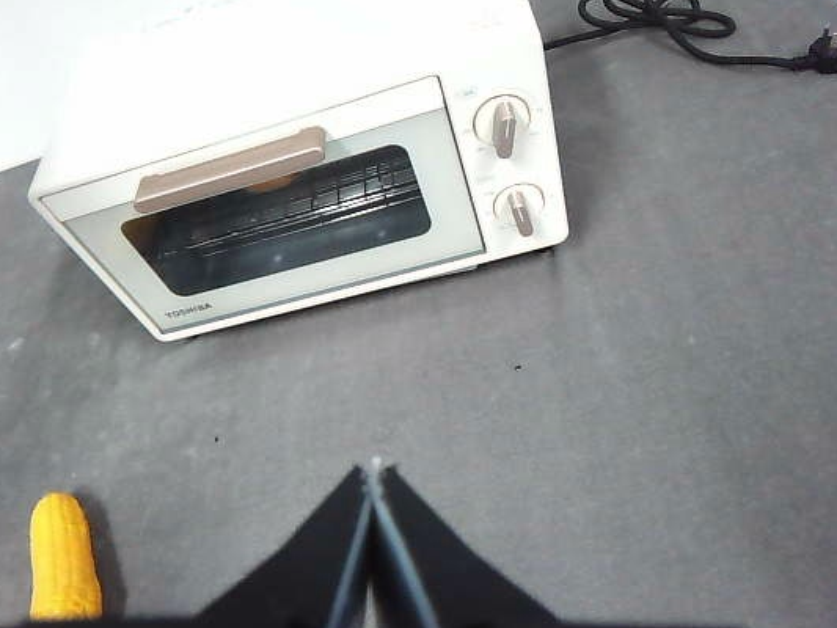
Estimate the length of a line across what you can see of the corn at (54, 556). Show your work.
Real size ≈ 4.1 cm
Opposite edges: (32, 556), (91, 556)
Size in the image = 91 - 32 = 59 px
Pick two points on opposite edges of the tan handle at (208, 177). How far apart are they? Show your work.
Real size ≈ 12.9 cm
Opposite edges: (135, 200), (323, 143)
Size in the image = √((323 - 135)² + (200 - 143)²) = 196 px
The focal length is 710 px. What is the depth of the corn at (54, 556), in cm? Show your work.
Distance = focal length · real size / size in the image = 710 · 4.1 / 59 = 49.3 cm
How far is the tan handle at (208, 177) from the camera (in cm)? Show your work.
Distance = focal length · real size / size in the image = 710 · 12.9 / 196 = 46.7 cm
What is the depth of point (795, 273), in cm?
50.6
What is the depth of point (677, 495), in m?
0.44
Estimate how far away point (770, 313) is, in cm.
49.5
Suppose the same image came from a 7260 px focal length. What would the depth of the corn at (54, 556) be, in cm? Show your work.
Distance = focal length · real size / size in the image = 7260 · 4.1 / 59 = 504.5 cm
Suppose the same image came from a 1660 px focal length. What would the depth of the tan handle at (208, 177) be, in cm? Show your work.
Distance = focal length · real size / size in the image = 1660 · 12.9 / 196 = 109.3 cm
